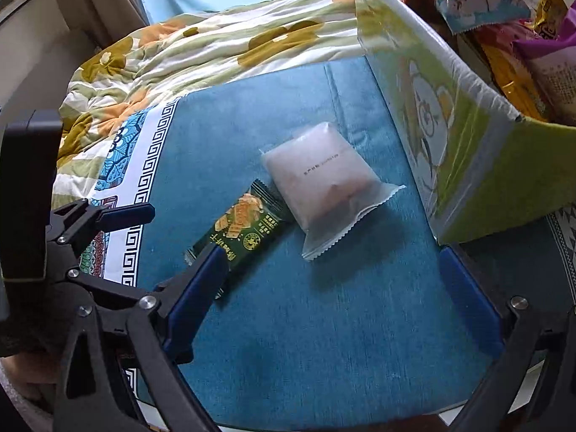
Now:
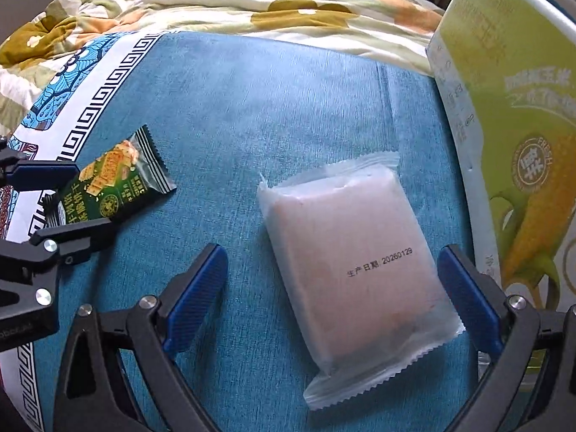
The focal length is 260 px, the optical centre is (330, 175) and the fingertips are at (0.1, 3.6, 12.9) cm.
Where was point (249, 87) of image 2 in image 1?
[247, 112]
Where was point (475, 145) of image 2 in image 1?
[387, 88]
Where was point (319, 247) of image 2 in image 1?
[290, 168]
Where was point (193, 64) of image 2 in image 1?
[208, 111]
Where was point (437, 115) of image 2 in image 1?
[372, 81]
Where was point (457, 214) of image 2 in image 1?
[393, 136]
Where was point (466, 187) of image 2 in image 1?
[393, 117]
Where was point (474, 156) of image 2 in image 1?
[389, 95]
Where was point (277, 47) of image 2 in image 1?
[259, 80]
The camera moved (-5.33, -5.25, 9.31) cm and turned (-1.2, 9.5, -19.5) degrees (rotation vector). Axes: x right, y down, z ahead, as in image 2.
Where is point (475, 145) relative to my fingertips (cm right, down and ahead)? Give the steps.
Same point in image 1: (387, 88)
Lens distortion: too large to triangulate
Estimated depth ~ 15.0 cm
Right of the camera ~ 9.4 cm
Down from the camera ~ -1.9 cm
From the fingertips = (right, down, depth) - fingertips = (9.4, -1.9, 15.0) - (0.1, 3.6, 12.9) = (9.3, -5.5, 2.1) cm
Between the fingers? no
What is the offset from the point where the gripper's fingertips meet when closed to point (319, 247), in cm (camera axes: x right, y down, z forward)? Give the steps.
Same point in image 1: (290, 168)
Lens distortion: small
Corrected for the turn = (290, 168) rotated by (1.2, -9.5, 19.5) degrees = (251, 141)
Parallax in y = 141 - 247 = -106 px
Pixels from centre = 141 - 175 = -34 px
Depth = (focal length * move down - pixels from centre * move ahead) / parallax = (260 * (-5.25) - (-34) * 9.31) / (-106) = (-1365 - (-316.54)) / (-106) = -1048.46 / (-106) = 9.9 cm
Right of the camera = (x - centre x) * depth / focal length = (319 - 330) * 9.9 / 260 = -0.4 cm
Down from the camera = (y - centre y) * depth / focal length = (247 - 175) * 9.9 / 260 = 2.7 cm
From the fingertips = (right, down, depth) - fingertips = (-0.4, 2.7, 9.9) - (0.1, 3.6, 12.9) = (-0.5, -0.9, -3.0) cm
Between the fingers? maybe
